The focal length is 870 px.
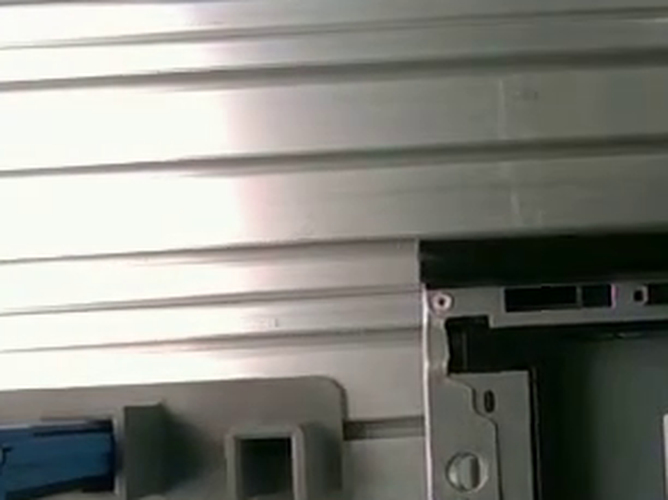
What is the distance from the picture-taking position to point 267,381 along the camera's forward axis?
37.5 cm

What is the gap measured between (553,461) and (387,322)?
17.6cm

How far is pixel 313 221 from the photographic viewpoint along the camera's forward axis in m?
0.387

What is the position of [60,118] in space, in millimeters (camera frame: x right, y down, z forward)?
(-117, -55, 409)

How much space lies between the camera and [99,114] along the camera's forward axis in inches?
16.03

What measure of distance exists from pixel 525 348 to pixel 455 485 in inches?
1.49

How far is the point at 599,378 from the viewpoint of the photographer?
211mm

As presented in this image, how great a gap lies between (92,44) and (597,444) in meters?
0.298

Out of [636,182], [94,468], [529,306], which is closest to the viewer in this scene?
[529,306]

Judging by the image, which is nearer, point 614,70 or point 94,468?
point 94,468

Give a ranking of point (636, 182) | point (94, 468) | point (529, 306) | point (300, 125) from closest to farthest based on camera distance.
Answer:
point (529, 306)
point (94, 468)
point (636, 182)
point (300, 125)

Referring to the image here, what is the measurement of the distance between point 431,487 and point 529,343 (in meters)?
0.043

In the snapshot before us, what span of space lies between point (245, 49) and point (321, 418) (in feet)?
0.542

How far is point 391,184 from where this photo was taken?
1.264 feet

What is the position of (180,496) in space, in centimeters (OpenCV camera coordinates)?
(-6.5, 10.5, 37.1)

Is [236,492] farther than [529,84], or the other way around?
[529,84]

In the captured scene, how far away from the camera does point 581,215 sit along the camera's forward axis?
372 mm

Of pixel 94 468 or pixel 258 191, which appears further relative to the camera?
pixel 258 191

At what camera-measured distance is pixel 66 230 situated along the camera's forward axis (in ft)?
1.317

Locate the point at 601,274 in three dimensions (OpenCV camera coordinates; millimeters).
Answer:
(65, 6, 206)

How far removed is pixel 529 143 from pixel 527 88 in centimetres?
2.4

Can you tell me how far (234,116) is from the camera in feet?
1.309

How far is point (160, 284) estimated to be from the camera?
392 mm
